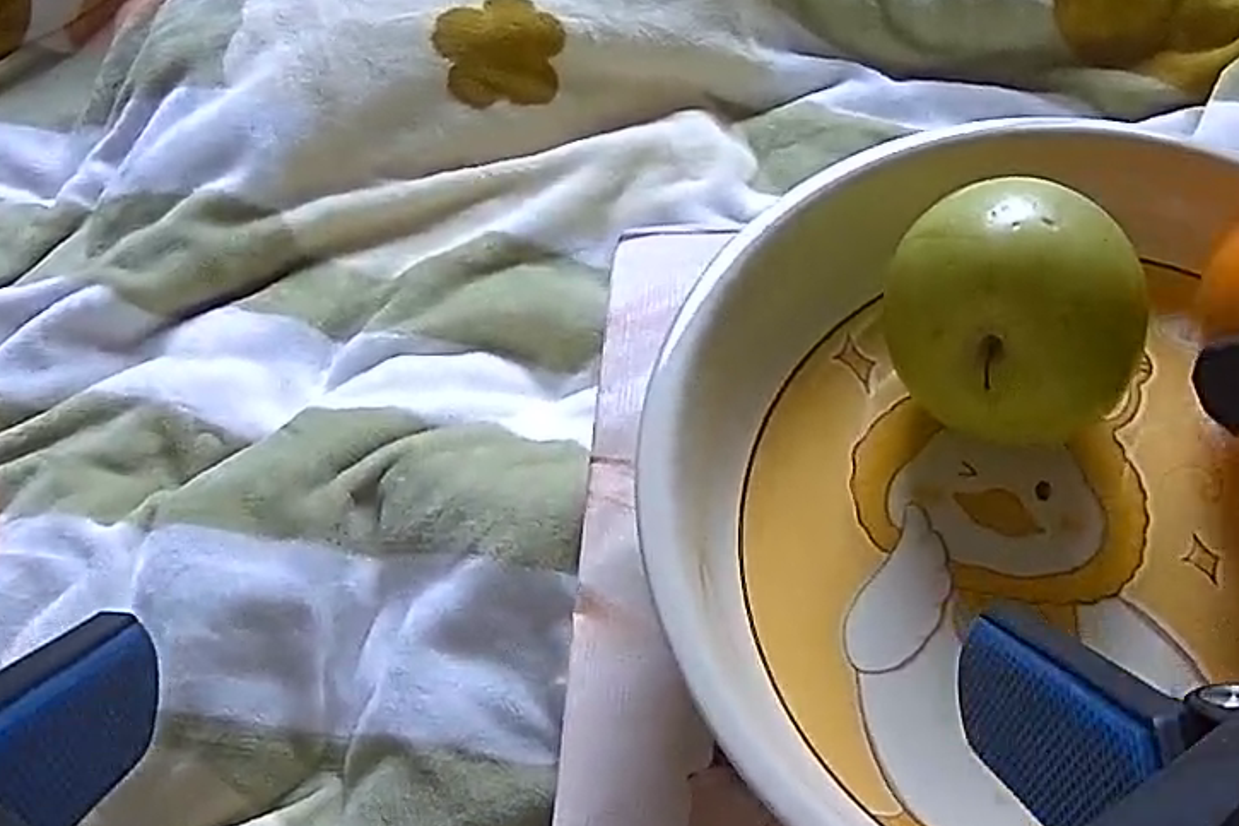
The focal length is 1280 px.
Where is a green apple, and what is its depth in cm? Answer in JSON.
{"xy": [1015, 315], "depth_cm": 21.9}
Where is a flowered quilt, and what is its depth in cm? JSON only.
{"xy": [113, 168], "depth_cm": 61.3}
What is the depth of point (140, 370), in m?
0.53
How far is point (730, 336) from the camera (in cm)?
24.4
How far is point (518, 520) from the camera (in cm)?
43.5
